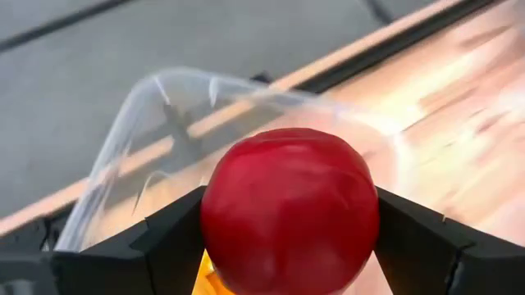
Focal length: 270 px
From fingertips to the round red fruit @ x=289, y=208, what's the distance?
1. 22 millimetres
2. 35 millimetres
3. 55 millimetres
2

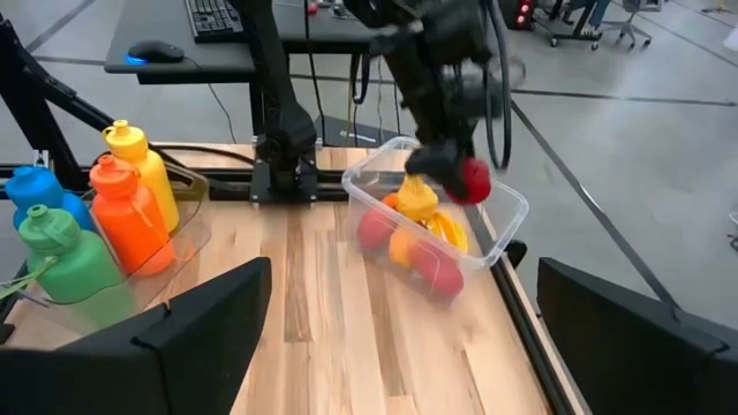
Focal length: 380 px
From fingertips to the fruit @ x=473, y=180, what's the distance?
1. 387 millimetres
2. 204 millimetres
1

